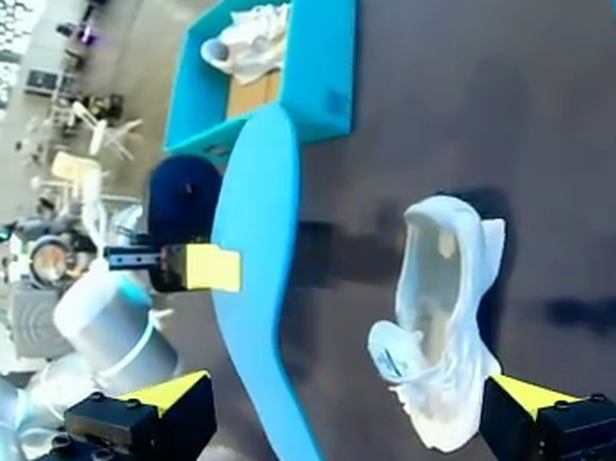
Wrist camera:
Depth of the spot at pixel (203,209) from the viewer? 0.304 m
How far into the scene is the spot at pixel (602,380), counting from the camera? 0.279 m
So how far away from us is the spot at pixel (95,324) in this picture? 0.365 m
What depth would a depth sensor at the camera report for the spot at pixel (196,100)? 0.748 m
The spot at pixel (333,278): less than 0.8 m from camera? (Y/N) Y
